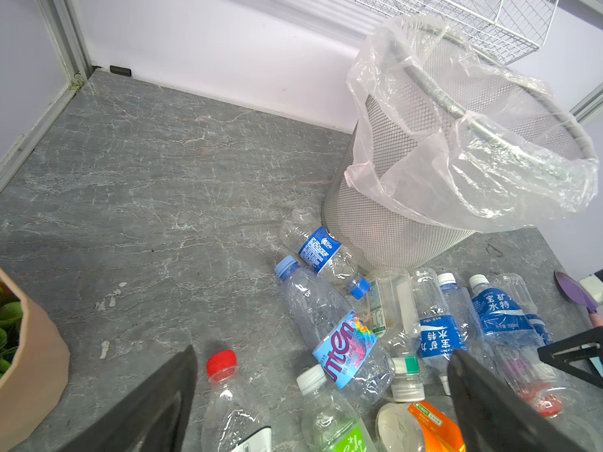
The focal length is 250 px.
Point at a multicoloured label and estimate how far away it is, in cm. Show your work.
Position in the image: (342, 352)
Opposite edges: (326, 372), (367, 327)
Span in pixels = sqrt((367 - 326)^2 + (372 - 327)^2) = 61 px
Real span ≈ 7.7 cm
Distance = focal length * real span / span in pixels = 250 * 7.7 / 61 = 31.6 cm
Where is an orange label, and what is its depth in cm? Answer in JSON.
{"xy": [432, 419], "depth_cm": 30.4}
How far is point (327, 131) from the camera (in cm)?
63.4
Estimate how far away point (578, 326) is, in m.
0.549
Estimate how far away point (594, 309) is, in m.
0.555
